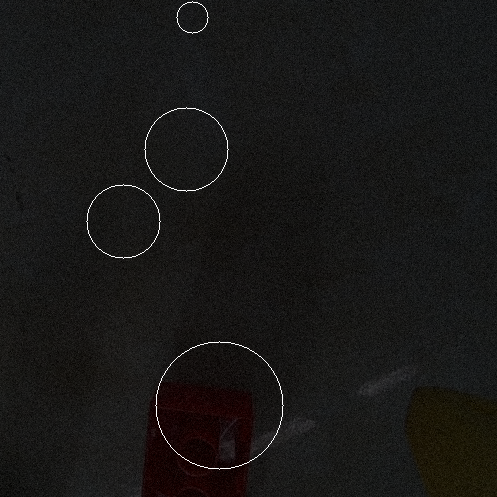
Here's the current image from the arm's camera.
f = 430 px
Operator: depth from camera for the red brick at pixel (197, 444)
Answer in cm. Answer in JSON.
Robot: {"answer_cm": 13.7}
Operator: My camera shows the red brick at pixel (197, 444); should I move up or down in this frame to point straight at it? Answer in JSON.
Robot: {"answer": "down"}
